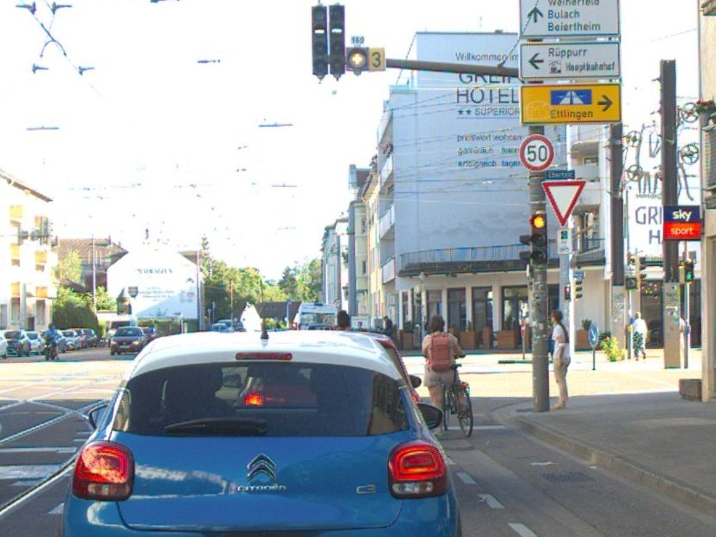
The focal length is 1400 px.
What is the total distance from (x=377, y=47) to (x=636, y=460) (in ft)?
36.0

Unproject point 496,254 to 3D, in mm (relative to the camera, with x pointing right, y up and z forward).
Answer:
(7400, 707, 74230)

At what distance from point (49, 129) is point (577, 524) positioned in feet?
199

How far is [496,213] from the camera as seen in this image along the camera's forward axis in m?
74.3

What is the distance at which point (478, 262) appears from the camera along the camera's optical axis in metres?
74.1

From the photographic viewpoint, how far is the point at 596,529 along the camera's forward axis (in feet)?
34.9

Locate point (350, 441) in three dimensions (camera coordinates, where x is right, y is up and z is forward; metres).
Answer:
(-0.03, -0.66, 5.64)

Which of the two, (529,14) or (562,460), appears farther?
(529,14)

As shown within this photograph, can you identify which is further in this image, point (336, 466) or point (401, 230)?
point (401, 230)

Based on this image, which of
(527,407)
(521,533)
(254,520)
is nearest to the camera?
(254,520)

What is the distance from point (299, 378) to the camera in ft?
18.9

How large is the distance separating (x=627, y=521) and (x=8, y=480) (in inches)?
251

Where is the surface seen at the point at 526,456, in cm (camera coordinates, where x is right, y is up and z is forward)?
(204, -215, 1672)

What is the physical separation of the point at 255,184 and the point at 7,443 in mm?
23548

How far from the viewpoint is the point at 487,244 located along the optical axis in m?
74.2

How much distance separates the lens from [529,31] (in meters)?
23.3

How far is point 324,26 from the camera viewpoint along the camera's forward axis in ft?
75.7

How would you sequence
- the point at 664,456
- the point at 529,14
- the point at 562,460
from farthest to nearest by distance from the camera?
the point at 529,14, the point at 562,460, the point at 664,456

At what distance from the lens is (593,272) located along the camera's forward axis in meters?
67.2

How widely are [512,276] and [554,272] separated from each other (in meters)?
2.60

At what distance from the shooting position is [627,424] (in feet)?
60.9

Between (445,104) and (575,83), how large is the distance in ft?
168

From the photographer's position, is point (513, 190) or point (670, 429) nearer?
point (670, 429)
